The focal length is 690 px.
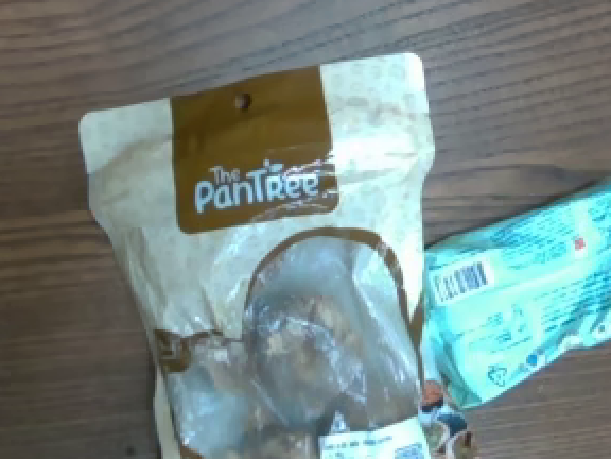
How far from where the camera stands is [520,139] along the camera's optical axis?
1.121ft

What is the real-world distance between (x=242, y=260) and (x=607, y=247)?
169 mm

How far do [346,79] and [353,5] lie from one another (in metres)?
0.048

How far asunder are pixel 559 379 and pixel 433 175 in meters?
0.123

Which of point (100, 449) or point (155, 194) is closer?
point (155, 194)

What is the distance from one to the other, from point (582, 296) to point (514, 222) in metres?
0.046

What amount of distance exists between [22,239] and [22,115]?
0.184 feet

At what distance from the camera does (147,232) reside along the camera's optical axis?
11.58 inches

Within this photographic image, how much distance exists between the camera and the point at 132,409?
0.323 m

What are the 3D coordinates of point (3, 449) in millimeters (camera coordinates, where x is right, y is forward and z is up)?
(-142, 316, -103)

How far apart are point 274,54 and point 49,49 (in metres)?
0.102

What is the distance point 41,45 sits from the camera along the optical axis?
0.308 meters

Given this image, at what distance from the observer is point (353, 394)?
30.3cm

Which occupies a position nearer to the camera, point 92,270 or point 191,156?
point 191,156

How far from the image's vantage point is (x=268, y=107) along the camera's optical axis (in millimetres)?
298

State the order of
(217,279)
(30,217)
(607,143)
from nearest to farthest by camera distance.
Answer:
1. (217,279)
2. (30,217)
3. (607,143)

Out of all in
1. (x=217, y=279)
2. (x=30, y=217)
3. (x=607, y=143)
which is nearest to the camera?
(x=217, y=279)

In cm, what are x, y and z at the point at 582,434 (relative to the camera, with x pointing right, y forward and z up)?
(14.2, 35.6, -10.6)

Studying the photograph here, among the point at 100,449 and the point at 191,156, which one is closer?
the point at 191,156

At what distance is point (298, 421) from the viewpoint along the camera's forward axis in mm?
302

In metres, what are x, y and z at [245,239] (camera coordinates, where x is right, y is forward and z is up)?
(-0.026, 0.290, -0.004)

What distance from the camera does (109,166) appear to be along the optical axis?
308 millimetres

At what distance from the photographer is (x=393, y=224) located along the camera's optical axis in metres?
0.312
